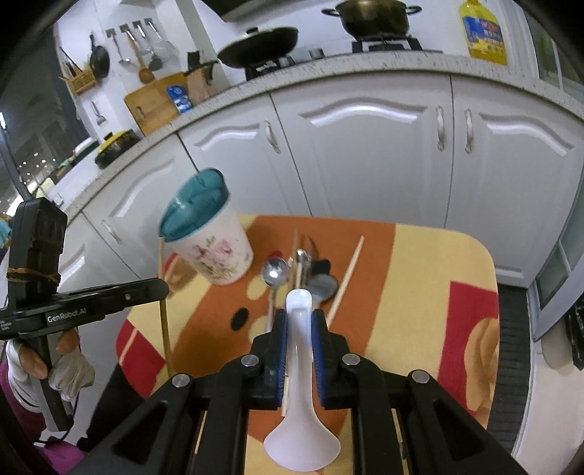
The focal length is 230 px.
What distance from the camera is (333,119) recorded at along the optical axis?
47.3 cm

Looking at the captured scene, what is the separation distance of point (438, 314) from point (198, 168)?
933mm

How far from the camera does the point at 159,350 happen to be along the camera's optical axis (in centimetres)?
28.8

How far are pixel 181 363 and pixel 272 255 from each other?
8.45 inches

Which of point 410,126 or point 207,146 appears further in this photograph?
point 207,146

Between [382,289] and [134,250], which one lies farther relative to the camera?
[134,250]

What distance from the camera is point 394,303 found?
0.239 m

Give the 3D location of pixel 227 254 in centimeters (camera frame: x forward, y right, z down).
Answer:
(30.3, -9.2, -0.6)

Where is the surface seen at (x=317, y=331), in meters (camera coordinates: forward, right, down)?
(0.099, 0.011, 0.033)

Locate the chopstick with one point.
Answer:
[165,329]

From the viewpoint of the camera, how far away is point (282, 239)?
0.373m

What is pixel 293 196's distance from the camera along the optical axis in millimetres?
742

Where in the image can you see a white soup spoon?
(301, 419)

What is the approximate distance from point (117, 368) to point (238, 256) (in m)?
0.320

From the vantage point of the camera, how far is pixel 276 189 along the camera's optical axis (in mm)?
747

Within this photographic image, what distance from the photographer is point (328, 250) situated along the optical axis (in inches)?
12.77

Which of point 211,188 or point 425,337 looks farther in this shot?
point 211,188

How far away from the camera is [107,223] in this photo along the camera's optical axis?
54.0 cm

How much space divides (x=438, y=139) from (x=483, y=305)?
0.398 metres
